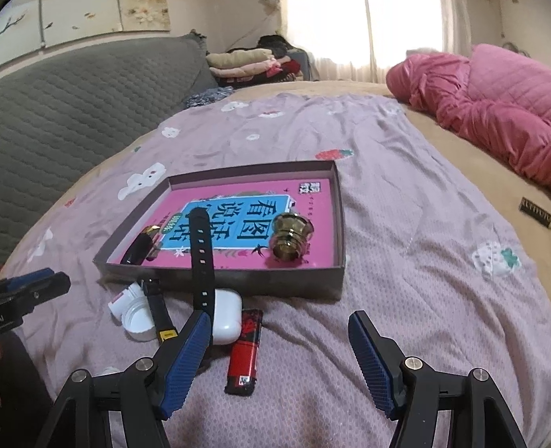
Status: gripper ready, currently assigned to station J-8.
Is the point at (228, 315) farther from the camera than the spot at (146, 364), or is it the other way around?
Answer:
That would be the point at (228, 315).
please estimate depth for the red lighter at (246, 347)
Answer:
About 180 millimetres.
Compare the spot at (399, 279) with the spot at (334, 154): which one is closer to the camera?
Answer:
The spot at (399, 279) sits closer.
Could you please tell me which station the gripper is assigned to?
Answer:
Station J-8
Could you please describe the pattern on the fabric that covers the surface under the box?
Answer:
Small dark speckles with pale patches
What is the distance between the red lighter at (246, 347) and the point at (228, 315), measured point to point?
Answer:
They're about 30 millimetres apart.
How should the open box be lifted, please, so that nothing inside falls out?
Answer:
Please keep it level and support it from both sides, since it has no lid on.
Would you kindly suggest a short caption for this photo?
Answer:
Open box and small items on fabric
